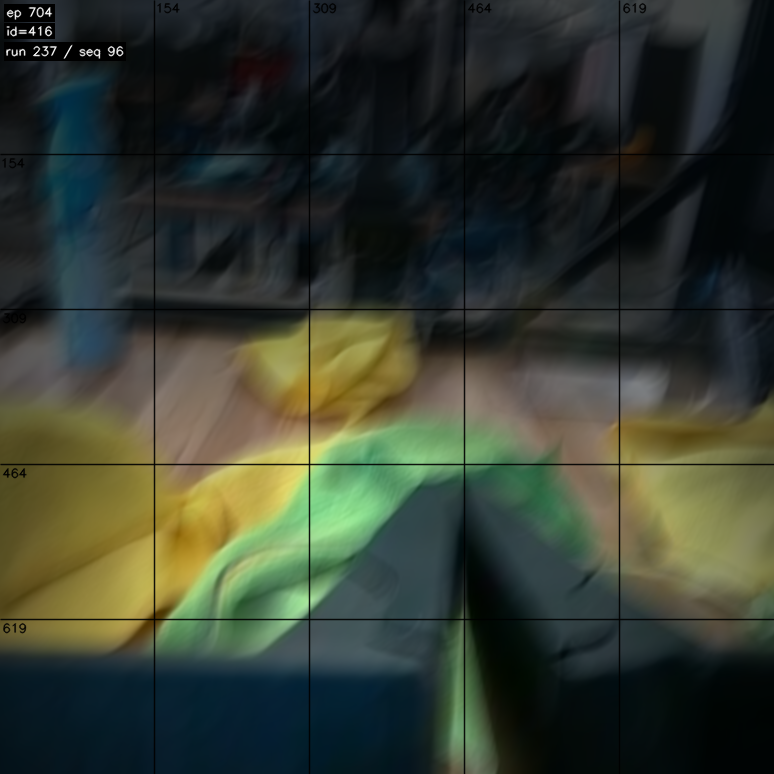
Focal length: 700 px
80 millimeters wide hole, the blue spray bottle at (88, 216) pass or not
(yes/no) yes
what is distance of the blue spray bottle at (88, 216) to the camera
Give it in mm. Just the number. 580
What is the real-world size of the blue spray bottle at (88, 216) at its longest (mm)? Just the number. 241
